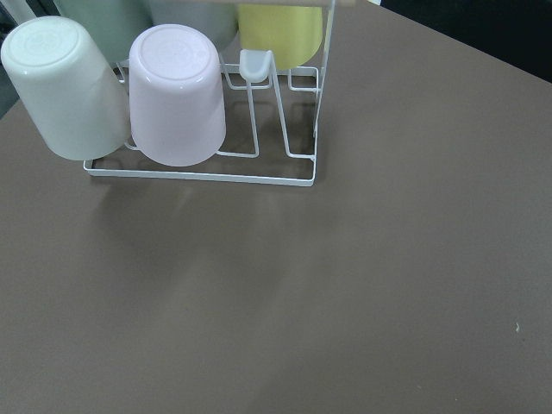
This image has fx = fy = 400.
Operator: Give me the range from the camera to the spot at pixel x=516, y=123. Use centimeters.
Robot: 41.9 cm.
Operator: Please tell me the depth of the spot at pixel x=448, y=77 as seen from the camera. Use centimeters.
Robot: 43.6 cm.
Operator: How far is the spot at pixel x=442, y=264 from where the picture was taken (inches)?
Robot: 14.8 in.
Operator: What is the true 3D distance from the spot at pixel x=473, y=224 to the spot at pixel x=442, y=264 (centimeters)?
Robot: 5.2 cm.
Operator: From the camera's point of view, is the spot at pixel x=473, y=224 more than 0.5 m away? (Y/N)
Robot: N.
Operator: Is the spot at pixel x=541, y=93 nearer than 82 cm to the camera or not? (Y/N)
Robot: Y.
